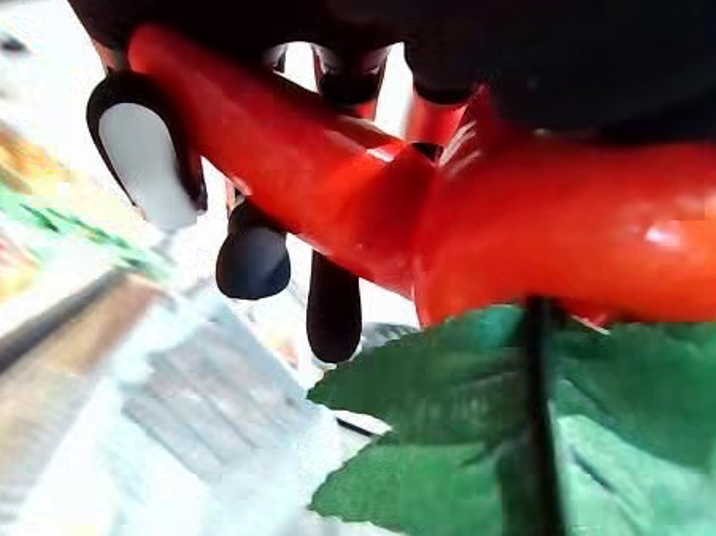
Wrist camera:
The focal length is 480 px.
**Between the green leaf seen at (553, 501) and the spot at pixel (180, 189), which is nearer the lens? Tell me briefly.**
That would be the green leaf seen at (553, 501).

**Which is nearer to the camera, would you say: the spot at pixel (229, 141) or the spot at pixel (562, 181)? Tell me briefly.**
It looks like the spot at pixel (562, 181) is nearer.

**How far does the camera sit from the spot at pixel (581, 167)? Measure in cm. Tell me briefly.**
About 7.4 cm from the camera.

